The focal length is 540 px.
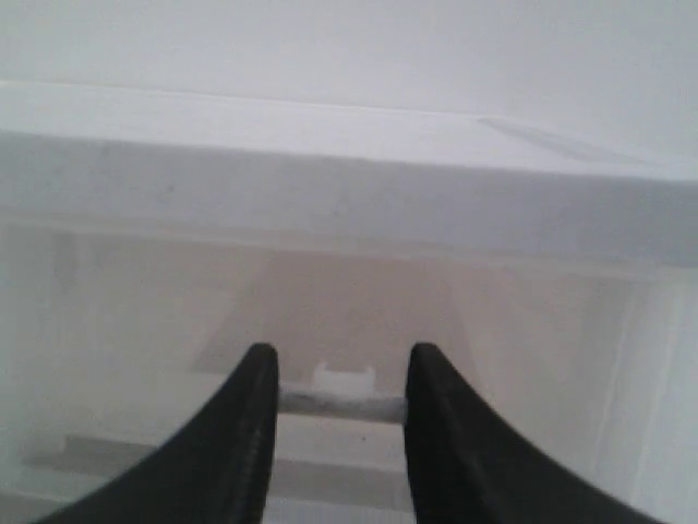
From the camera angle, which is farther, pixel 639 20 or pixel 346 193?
pixel 639 20

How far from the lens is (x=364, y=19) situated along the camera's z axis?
346 mm

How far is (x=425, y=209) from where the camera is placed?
116 millimetres

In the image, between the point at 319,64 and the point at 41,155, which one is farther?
the point at 319,64

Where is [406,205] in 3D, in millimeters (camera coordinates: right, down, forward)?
(13, -7, 116)

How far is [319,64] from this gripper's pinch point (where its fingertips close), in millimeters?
279

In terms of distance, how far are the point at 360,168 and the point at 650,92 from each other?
0.998 ft

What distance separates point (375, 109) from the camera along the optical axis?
0.36 m

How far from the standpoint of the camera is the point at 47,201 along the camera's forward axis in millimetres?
122

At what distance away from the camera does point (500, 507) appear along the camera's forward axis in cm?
6.2

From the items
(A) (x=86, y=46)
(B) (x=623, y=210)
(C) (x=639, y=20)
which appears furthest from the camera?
(A) (x=86, y=46)

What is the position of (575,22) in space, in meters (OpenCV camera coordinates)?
(0.140, -0.134, 0.334)

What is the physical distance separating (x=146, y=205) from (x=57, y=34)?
0.33 meters

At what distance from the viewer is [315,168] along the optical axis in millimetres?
115

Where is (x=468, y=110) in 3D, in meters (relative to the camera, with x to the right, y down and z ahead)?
(0.080, -0.085, 0.355)

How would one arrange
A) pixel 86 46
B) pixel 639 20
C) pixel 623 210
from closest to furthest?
pixel 623 210, pixel 639 20, pixel 86 46

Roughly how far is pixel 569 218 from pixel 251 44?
0.29 meters

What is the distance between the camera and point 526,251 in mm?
118

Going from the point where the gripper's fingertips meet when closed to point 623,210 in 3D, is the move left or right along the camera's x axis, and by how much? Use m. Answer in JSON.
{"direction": "right", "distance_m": 0.058}

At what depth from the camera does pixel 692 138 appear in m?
0.35

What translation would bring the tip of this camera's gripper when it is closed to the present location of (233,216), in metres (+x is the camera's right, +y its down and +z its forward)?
(-0.025, -0.037, 0.000)

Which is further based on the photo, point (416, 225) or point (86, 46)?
point (86, 46)

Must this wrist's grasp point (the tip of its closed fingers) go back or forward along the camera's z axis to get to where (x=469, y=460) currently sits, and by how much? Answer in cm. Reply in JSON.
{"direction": "back", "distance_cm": 4.7}

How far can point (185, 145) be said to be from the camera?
0.380ft

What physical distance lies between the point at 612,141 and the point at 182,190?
31.6 cm

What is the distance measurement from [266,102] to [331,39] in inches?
2.29

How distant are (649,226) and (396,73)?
0.867 feet
